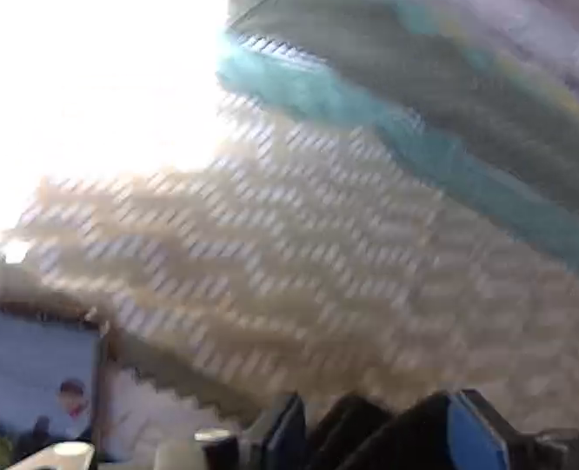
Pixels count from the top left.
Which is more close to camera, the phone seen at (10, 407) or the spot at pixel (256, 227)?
phone seen at (10, 407)
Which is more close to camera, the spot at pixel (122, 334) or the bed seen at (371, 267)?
spot at pixel (122, 334)
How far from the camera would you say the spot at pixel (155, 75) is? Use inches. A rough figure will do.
17
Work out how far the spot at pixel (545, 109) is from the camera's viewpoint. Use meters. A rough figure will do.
0.69
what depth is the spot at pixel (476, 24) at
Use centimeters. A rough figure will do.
85
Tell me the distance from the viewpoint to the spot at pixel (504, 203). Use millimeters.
488
